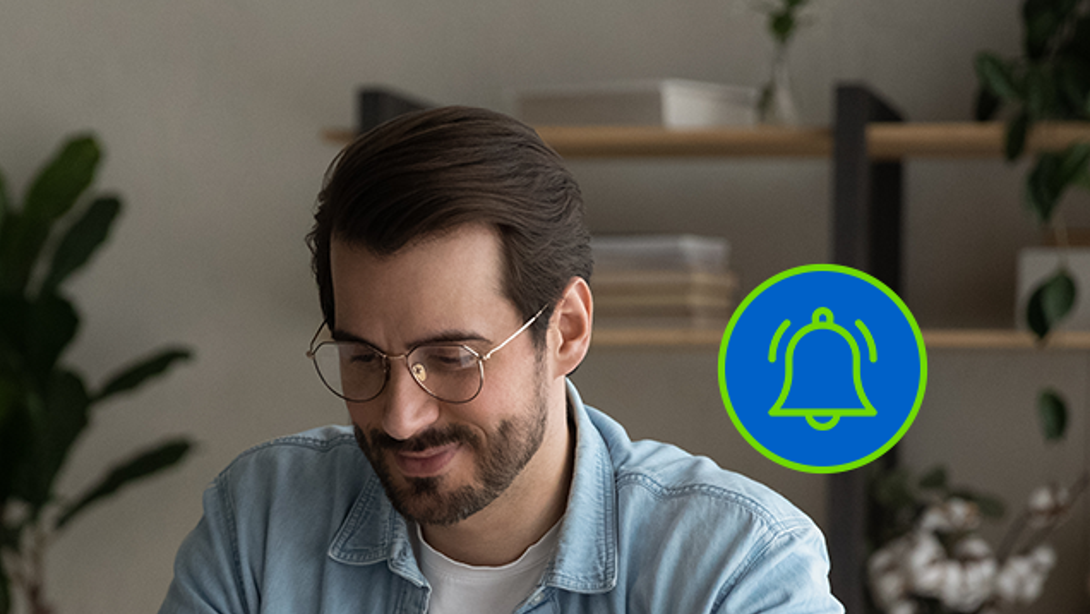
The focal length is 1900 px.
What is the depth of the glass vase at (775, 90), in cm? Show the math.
Edges: (777, 45), (793, 125)
Actual size ≈ 12.3 cm
Size in the image = √((793 - 777)² + (125 - 45)²) = 82 px
Depth = focal length × actual size / size in the image = 1900 × 12.3 / 82 = 285.0 cm
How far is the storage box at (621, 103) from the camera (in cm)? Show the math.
Edges: (515, 103), (757, 103)
Actual size ≈ 35.7 cm
Size in the image = 757 - 515 = 242 px
Depth = focal length × actual size / size in the image = 1900 × 35.7 / 242 = 280.3 cm
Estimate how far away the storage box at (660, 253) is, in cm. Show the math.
Edges: (591, 253), (730, 252)
Actual size ≈ 20.6 cm
Size in the image = √((730 - 591)² + (253 - 252)²) = 139 px
Depth = focal length × actual size / size in the image = 1900 × 20.6 / 139 = 281.6 cm
